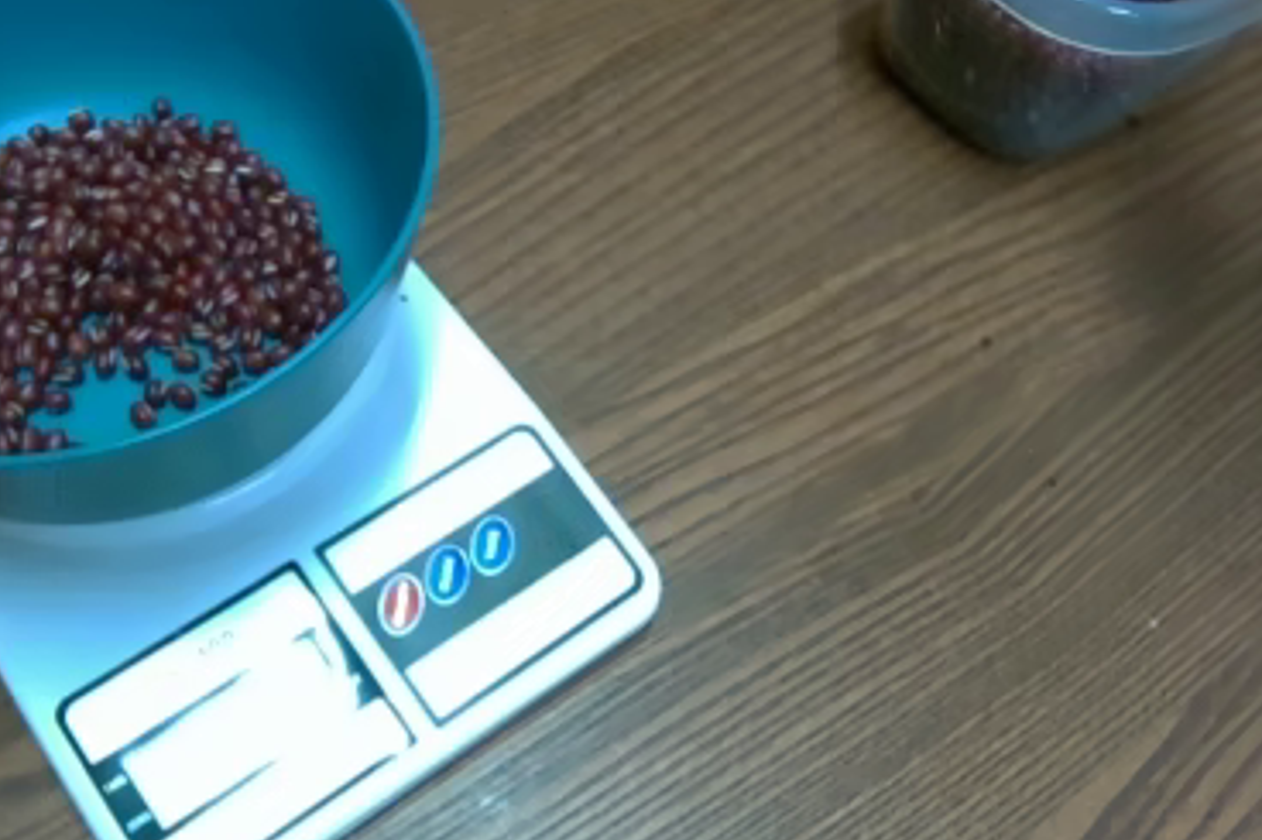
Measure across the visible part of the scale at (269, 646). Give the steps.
Actual span ≈ 15.0 cm
Edges: (31, 725), (543, 418)
Span in pixels = √((543 - 31)² + (725 - 418)²) = 597 px
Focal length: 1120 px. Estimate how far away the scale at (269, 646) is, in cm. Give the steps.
Distance from the camera = focal length · actual span / span in pixels = 1120 · 15.0 / 597 = 28.1 cm
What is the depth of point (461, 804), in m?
0.281
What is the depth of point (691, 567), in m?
0.312
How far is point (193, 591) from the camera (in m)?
0.277
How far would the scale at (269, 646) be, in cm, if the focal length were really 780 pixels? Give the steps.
Distance from the camera = focal length · actual span / span in pixels = 780 · 15.0 / 597 = 19.6 cm
